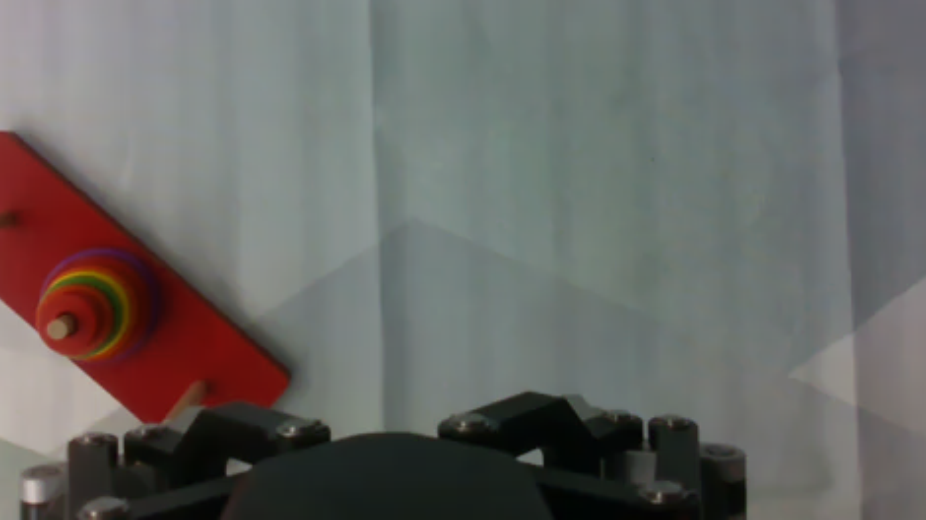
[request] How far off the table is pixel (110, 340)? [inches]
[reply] about 1.8 inches
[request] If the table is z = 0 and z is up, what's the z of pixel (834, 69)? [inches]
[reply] about 0.0 inches
